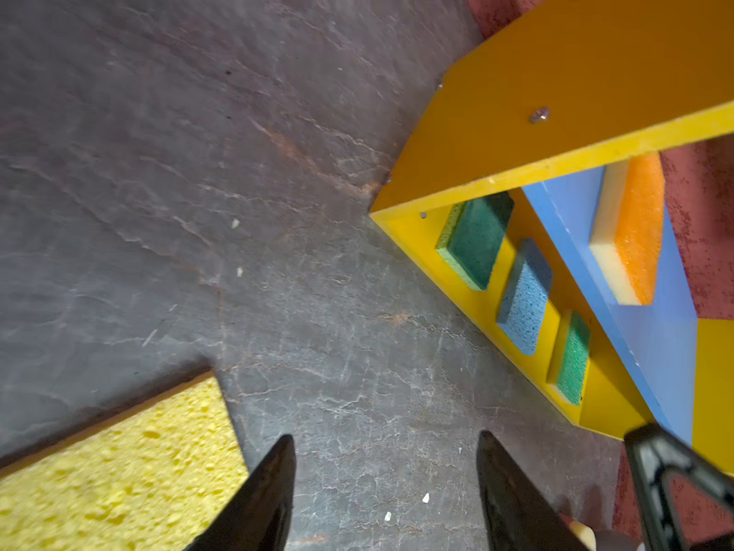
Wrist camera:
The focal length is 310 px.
Compare the depth of the point at <514, 426> and the point at <414, 524>; which is closer to the camera?
(A) the point at <414, 524>
(B) the point at <514, 426>
Answer:
A
Please tell me the depth of the point at <428, 68> as seen from the camera.
(A) 31.8 cm
(B) 22.5 cm
Answer:
A
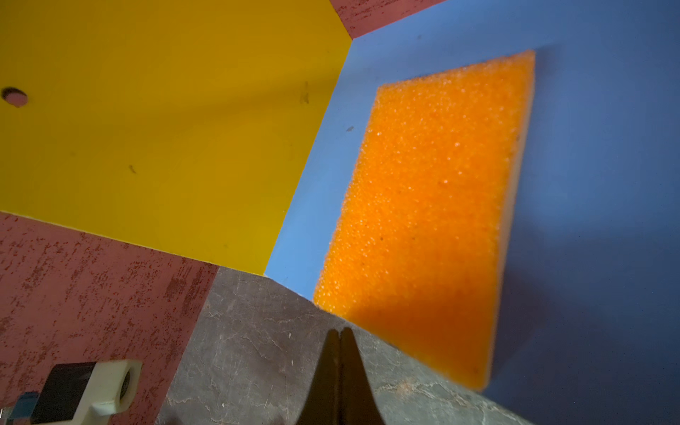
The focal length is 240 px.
Compare the depth of the point at <305, 244> and the point at <198, 383>; which is closer to the camera?
(A) the point at <198, 383>
(B) the point at <305, 244>
Answer:
B
Please tell me the depth of the point at <270, 88> as seen from the camera.
(A) 15.8 cm
(B) 31.7 cm
(C) 4.0 cm
(D) 7.9 cm
Answer:
A
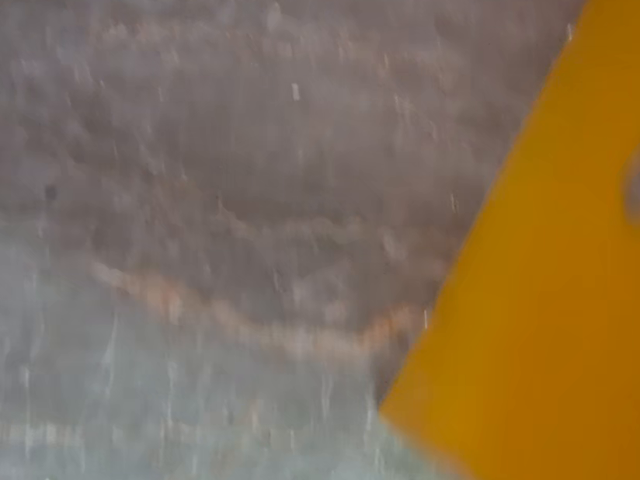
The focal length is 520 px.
Please tell me the depth of the point at <145, 175> as seen from the camera.
(A) 36.0 cm
(B) 20.0 cm
Answer:
B
